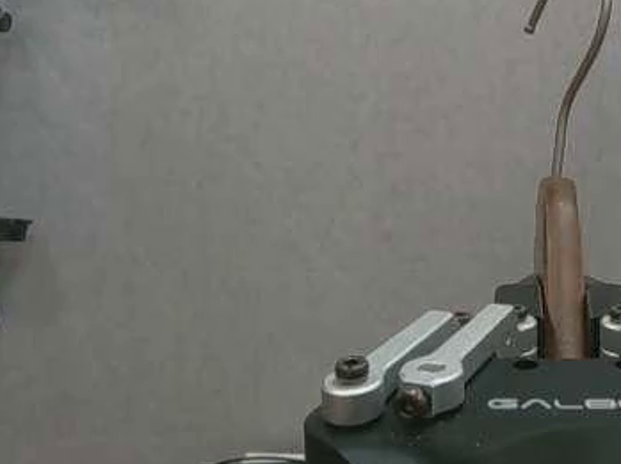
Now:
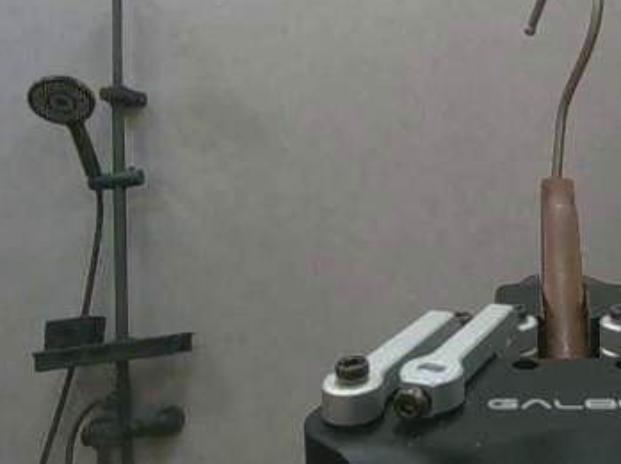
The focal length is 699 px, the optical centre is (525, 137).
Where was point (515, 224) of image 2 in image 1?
[441, 182]
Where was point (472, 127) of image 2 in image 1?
[419, 62]
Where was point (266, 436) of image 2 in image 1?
[94, 359]
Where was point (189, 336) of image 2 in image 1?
[25, 225]
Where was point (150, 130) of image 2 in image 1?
out of view
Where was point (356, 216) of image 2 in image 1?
[263, 130]
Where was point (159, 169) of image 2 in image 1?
[32, 19]
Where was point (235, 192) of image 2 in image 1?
[123, 69]
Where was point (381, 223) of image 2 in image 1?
[290, 145]
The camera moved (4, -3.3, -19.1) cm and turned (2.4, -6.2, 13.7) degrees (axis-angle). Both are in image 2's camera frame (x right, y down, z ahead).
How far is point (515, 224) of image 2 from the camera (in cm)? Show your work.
Same point in image 1: (441, 182)
Lens distortion: small
With the camera's turn undone = (441, 182) rotated by (-2.4, 6.2, -13.7) degrees = (533, 220)
Parallax in x = 533 - 515 = 18 px
Pixels from centre = 533 - 525 = 8 px
Depth = (focal length · move right - pixels from centre · move ahead) / parallax = (699 · 4 - 8 · (-19.1)) / 18 = (2796 - (-152.8)) / 18 = 2948.8 / 18 = 163.8 cm
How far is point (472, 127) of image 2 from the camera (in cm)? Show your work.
Same point in image 1: (419, 62)
Lens distortion: small
With the camera's turn undone = (419, 62) rotated by (-2.4, 6.2, -13.7) degrees = (484, 110)
Parallax in y = 110 - 127 = -17 px
Pixels from centre = 110 - 137 = -27 px
Depth = (focal length · move down - pixels from centre · move ahead) / parallax = (699 · (-3.3) - (-27) · (-19.1)) / (-17) = (-2306.7 - 515.7) / (-17) = -2822.4 / (-17) = 166.0 cm
